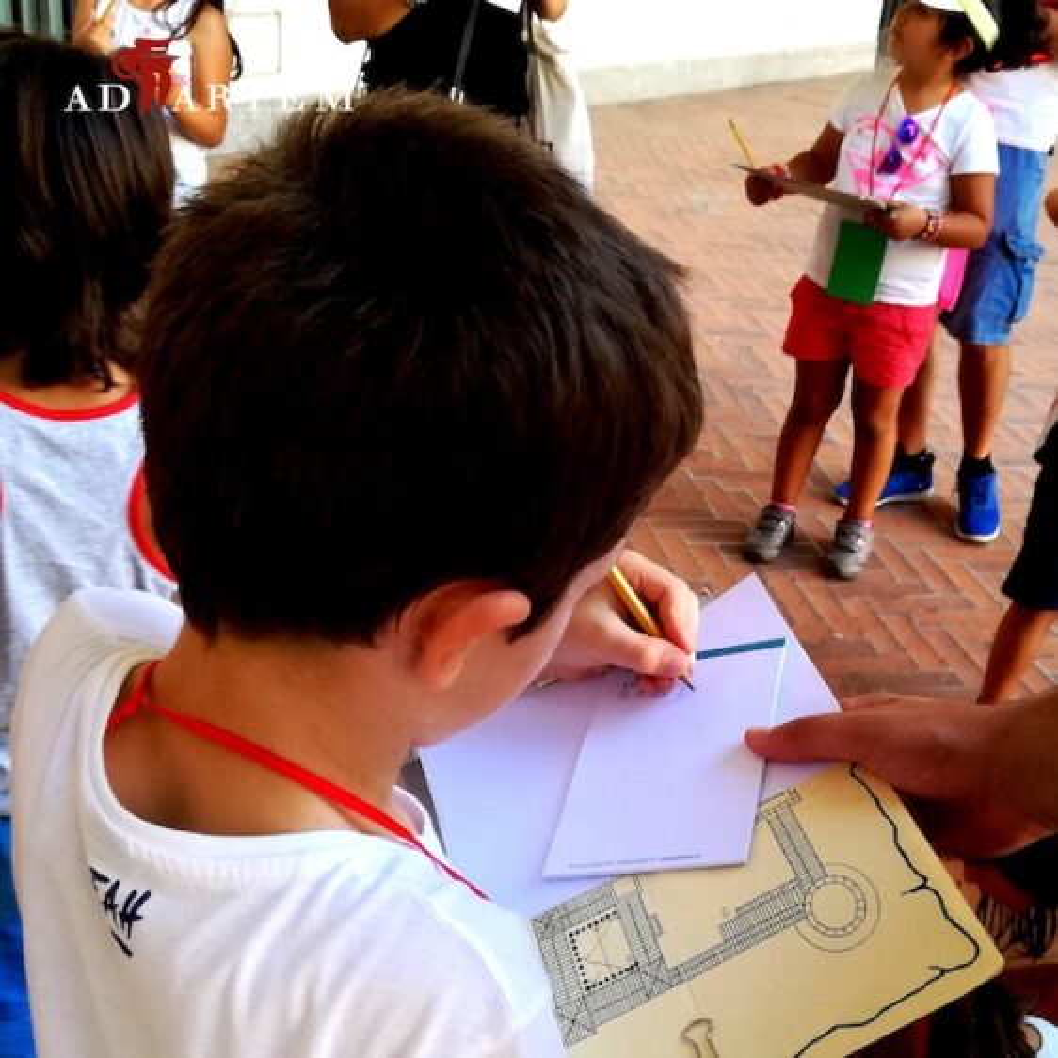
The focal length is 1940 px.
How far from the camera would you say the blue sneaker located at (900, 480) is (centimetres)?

271.9

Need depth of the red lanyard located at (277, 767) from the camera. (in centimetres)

83.4

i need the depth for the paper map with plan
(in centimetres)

93.9

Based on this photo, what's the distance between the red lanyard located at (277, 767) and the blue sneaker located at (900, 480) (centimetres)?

199.5

